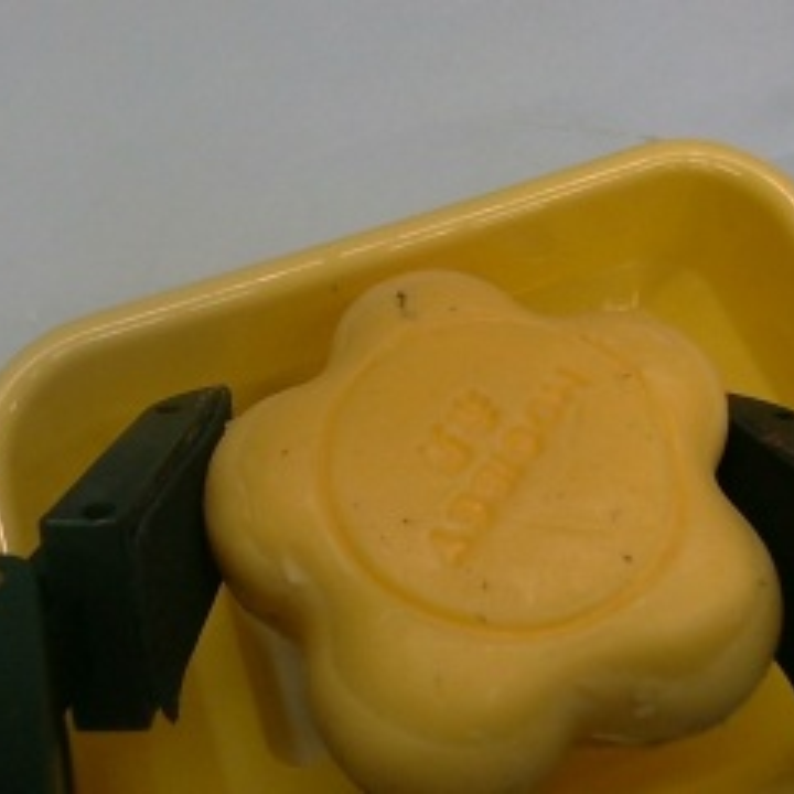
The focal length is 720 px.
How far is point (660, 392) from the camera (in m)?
0.076
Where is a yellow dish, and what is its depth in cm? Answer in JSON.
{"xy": [669, 229], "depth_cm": 11.9}
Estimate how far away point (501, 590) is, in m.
0.065
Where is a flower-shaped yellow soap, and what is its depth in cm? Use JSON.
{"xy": [478, 530], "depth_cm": 6.7}
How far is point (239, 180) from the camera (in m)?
0.153
